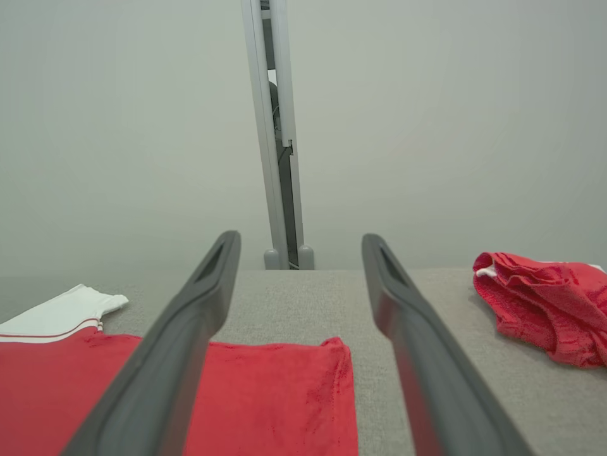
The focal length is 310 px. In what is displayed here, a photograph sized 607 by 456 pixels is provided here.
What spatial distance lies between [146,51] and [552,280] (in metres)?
0.777

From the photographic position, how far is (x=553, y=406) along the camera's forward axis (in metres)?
0.203

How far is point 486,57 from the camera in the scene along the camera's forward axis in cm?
59.9

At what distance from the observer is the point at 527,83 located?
1.994 feet

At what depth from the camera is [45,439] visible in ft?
0.633

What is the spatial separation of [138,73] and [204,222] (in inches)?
13.62

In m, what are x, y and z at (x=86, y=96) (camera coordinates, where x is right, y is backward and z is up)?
(-0.480, -0.691, 0.291)

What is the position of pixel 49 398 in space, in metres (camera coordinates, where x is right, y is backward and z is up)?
(-0.202, -0.228, -0.135)

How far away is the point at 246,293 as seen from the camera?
378 millimetres

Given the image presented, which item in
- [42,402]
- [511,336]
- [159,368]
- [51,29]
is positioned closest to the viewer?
[159,368]

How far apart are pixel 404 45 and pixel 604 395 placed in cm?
62.2

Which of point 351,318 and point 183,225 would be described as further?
point 183,225

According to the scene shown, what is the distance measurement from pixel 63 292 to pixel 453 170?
0.745 metres

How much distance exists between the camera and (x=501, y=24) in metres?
0.577

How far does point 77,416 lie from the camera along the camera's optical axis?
210 mm

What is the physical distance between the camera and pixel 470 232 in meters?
0.735

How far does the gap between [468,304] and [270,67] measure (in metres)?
0.579

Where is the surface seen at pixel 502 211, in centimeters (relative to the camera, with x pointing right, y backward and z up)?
(46.5, -70.8, 3.9)

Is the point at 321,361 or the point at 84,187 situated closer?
the point at 321,361

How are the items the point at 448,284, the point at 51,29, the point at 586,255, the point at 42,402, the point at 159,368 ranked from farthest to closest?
the point at 586,255
the point at 51,29
the point at 448,284
the point at 42,402
the point at 159,368

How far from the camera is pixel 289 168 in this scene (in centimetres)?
73.1

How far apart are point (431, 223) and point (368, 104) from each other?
31.1 centimetres

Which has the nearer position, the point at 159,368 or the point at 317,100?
the point at 159,368
